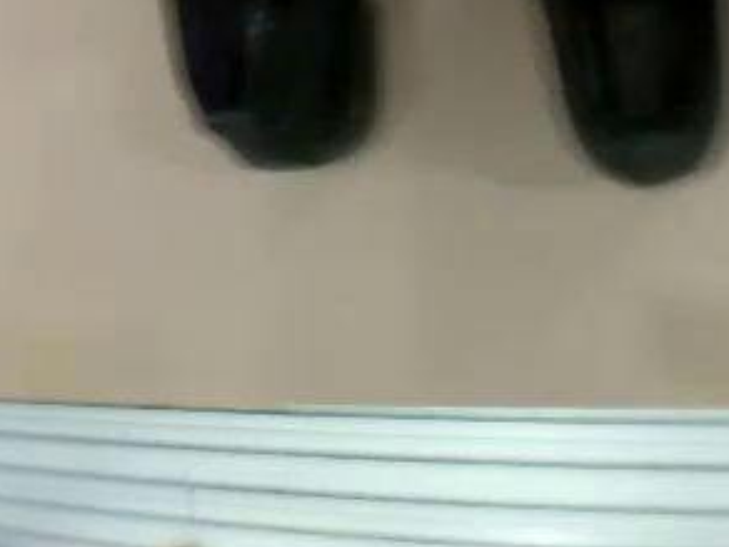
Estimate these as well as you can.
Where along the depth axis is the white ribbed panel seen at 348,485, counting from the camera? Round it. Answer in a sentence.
In this image, the depth of the white ribbed panel seen at 348,485 is roughly 62 cm.
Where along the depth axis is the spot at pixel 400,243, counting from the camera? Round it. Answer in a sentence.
In this image, the depth of the spot at pixel 400,243 is roughly 44 cm.
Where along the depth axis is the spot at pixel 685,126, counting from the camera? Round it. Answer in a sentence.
In this image, the depth of the spot at pixel 685,126 is roughly 30 cm.
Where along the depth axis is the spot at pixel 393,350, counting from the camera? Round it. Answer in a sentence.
In this image, the depth of the spot at pixel 393,350 is roughly 45 cm.
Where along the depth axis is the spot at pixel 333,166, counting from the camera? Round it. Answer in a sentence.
In this image, the depth of the spot at pixel 333,166 is roughly 45 cm.
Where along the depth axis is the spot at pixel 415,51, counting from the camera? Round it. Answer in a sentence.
In this image, the depth of the spot at pixel 415,51 is roughly 42 cm.
